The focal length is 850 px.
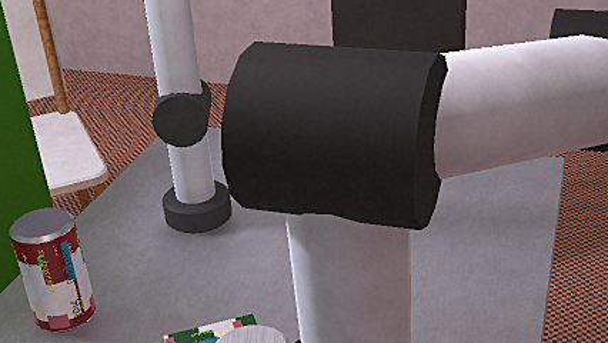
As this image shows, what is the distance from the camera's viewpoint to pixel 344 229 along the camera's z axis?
505 mm

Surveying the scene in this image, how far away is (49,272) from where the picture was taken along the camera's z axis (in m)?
0.874

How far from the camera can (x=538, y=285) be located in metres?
0.934

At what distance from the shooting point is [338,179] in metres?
0.468

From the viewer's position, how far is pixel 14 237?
2.836ft

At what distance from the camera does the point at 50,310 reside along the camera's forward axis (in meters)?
0.897

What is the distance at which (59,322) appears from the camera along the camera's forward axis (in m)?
0.904
